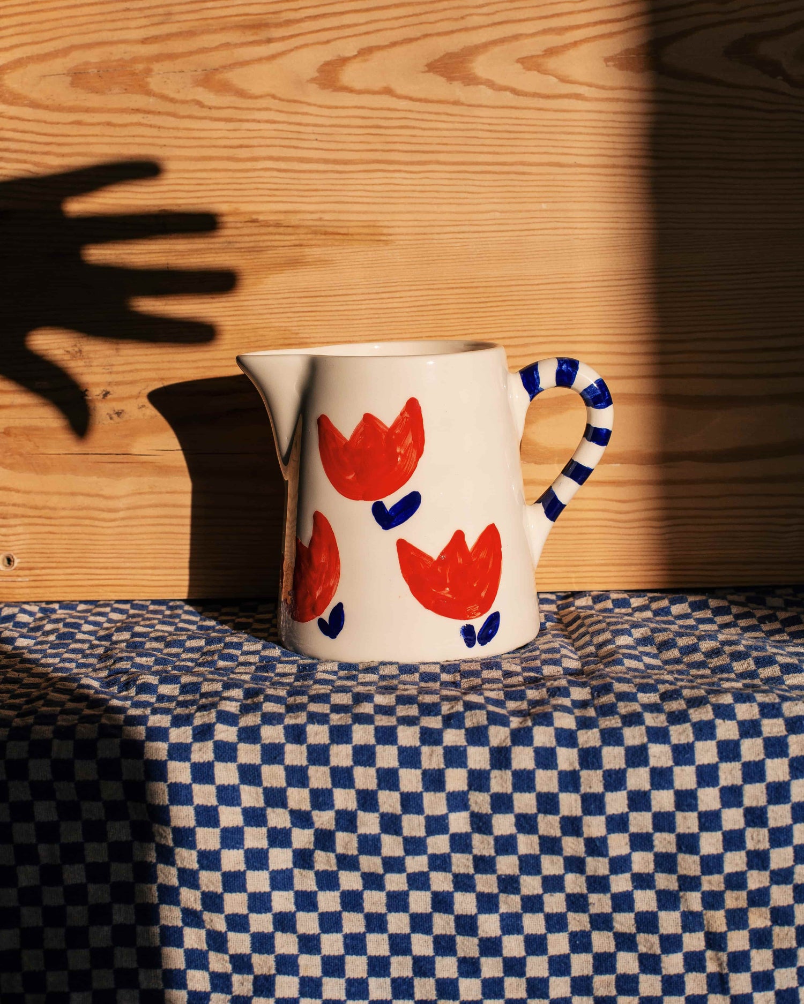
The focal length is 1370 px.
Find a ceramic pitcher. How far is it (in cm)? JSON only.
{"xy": [415, 495], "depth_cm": 60.6}
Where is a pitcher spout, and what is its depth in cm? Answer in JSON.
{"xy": [280, 391], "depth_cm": 62.8}
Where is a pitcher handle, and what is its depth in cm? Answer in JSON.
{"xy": [585, 448], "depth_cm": 65.1}
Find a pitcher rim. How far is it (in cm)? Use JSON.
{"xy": [382, 348], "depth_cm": 68.9}
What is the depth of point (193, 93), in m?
0.70
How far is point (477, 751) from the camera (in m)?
0.56
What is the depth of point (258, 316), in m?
0.72
